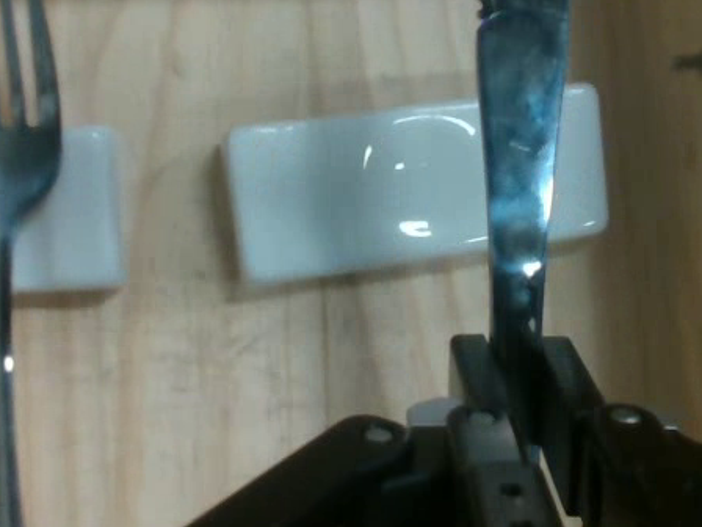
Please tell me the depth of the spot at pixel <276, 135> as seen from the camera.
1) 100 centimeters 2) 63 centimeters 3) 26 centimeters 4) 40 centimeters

3

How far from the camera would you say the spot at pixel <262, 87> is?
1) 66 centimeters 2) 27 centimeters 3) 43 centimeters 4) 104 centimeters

2

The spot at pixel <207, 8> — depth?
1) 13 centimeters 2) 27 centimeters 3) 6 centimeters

2

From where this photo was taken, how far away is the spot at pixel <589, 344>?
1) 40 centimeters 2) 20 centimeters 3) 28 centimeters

3

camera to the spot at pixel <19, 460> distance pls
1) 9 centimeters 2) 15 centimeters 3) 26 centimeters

3

